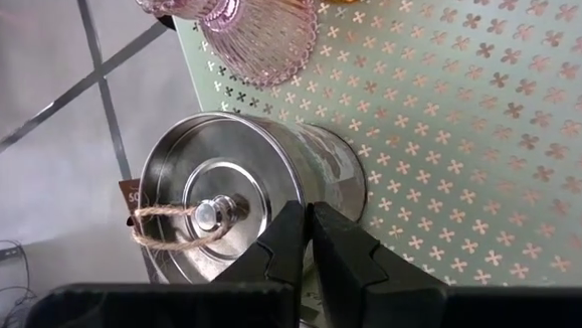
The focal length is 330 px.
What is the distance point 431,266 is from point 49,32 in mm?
2450

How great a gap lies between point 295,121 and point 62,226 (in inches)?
88.31

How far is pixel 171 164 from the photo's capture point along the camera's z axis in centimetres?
13.0

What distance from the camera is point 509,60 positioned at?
0.153m

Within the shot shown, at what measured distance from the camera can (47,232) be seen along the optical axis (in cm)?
200.7

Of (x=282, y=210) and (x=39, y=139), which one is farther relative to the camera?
(x=39, y=139)

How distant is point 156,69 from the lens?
148.6cm

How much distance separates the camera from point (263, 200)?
0.114 m

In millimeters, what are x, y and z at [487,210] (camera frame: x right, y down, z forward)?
(94, 23, 158)

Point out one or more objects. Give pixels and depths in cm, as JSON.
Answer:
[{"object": "silvery lidded jar", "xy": [229, 199], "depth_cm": 11.7}]

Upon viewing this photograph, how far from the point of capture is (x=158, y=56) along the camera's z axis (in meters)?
1.477

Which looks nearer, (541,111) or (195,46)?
(541,111)

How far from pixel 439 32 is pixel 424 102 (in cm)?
3.5

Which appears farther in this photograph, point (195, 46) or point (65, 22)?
point (65, 22)

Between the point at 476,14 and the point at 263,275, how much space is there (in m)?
0.164

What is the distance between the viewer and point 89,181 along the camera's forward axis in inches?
69.79

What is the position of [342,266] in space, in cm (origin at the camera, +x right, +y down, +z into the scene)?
(1.1, 2.2, 7.1)

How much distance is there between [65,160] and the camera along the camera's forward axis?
188.0 cm
